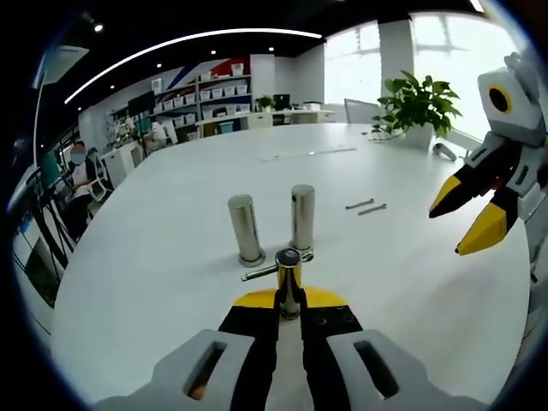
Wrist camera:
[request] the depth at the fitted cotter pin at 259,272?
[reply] about 0.092 meters
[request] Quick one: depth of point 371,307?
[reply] about 0.116 meters
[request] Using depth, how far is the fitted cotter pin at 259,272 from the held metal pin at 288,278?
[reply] about 0.016 meters
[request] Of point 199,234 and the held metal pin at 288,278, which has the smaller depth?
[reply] the held metal pin at 288,278
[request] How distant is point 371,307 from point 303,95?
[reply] about 5.434 meters
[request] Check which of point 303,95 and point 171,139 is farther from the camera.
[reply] point 303,95
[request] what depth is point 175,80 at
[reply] about 3.446 meters
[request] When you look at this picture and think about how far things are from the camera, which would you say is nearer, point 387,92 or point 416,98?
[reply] point 416,98
